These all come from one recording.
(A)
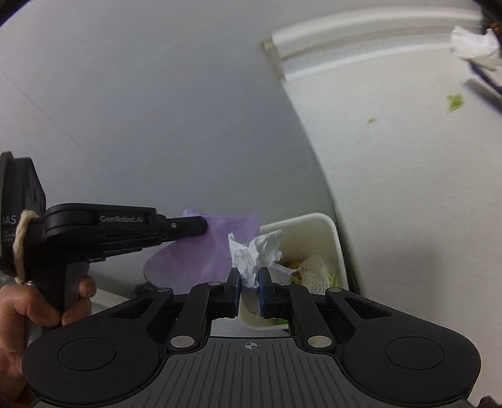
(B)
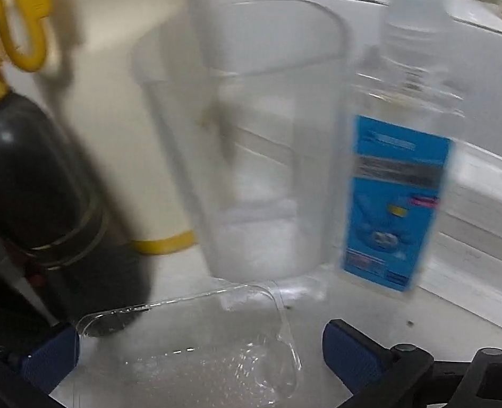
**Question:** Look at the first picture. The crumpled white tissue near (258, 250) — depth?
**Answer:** 14.1cm

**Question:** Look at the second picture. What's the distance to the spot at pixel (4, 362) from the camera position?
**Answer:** 7.4cm

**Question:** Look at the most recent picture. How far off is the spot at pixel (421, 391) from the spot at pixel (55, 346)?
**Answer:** 9.7cm

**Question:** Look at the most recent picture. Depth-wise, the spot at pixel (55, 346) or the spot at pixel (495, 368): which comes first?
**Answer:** the spot at pixel (495, 368)

